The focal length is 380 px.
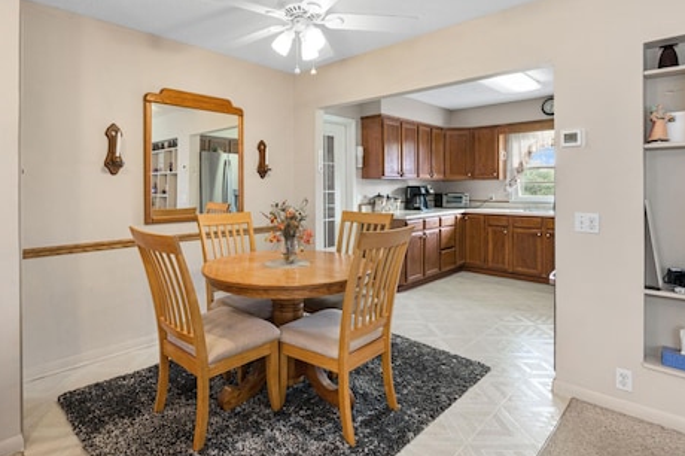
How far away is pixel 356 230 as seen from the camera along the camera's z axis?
3243 mm

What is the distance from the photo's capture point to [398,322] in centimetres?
387

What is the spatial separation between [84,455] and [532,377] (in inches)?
108

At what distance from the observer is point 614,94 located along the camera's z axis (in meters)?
2.40

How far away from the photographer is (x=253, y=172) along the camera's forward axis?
3853mm

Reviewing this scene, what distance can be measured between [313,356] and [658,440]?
1.82 meters

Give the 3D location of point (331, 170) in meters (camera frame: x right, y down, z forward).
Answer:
(-0.18, -0.79, 5.08)

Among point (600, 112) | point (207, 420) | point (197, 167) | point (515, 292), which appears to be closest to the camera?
point (207, 420)

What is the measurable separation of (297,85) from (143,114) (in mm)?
1835

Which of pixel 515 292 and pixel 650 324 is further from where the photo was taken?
pixel 515 292

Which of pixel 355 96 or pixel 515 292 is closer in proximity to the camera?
pixel 355 96

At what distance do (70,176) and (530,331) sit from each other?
4.02 metres

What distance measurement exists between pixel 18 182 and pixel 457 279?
5131 millimetres

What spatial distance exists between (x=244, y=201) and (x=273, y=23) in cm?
171

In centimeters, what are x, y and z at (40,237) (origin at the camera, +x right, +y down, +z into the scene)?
(-211, 7, 242)

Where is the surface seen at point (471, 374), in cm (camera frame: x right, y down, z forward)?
(85, 99, 285)

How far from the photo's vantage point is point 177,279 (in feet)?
5.80

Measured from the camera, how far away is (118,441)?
1896 millimetres

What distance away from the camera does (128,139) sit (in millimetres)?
2832

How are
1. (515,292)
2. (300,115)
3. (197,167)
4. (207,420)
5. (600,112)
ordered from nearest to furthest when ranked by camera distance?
(207,420), (600,112), (197,167), (300,115), (515,292)

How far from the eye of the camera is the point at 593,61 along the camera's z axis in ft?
8.03

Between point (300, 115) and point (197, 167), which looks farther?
point (300, 115)

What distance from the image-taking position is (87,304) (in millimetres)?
2700
